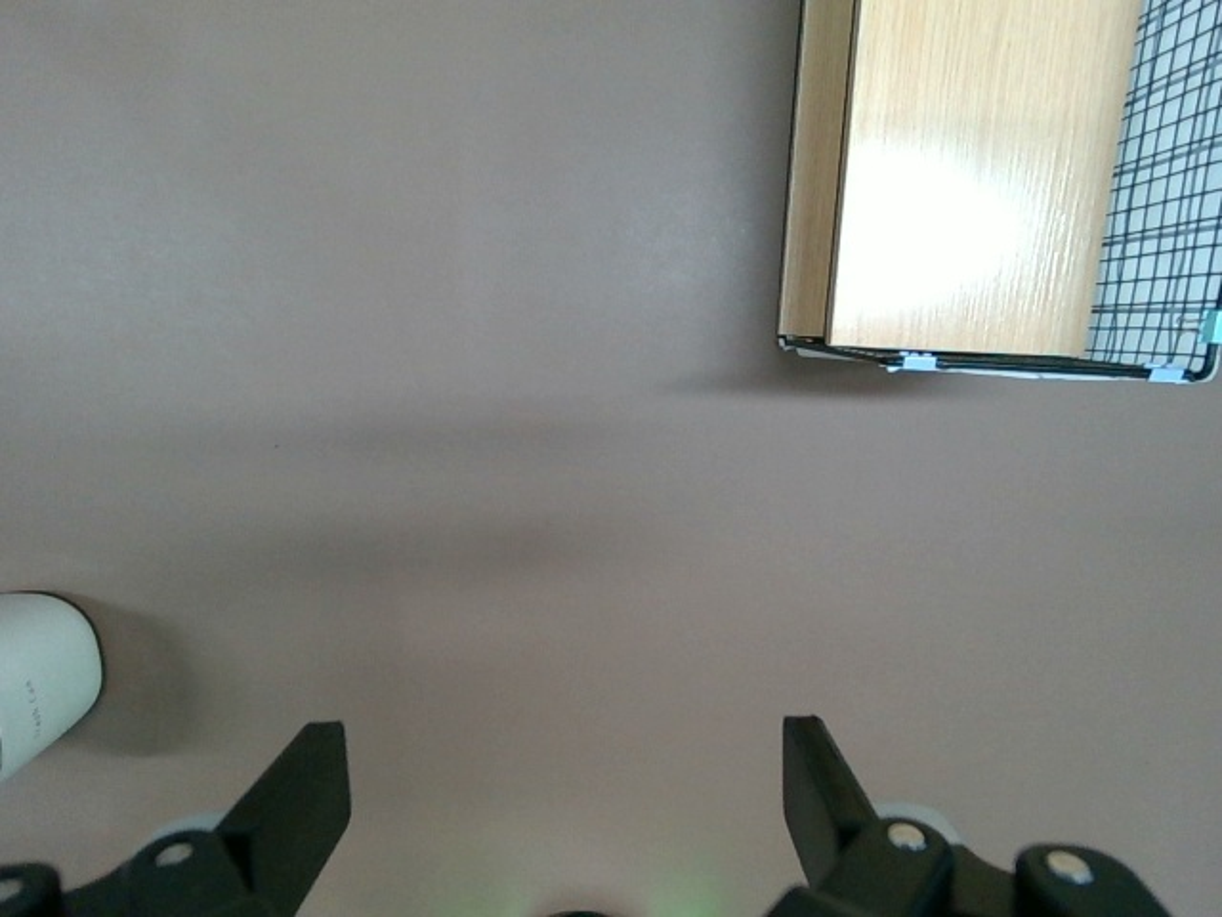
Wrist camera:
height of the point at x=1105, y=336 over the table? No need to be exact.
17 centimetres.
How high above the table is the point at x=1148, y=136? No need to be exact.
17 centimetres.
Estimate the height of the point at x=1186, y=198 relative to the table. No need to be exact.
21 centimetres.
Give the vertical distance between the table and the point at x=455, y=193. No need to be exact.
0 centimetres.
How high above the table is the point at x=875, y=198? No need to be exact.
16 centimetres.
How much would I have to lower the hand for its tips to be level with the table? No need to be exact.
46 centimetres.
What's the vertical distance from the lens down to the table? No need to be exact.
61 centimetres.
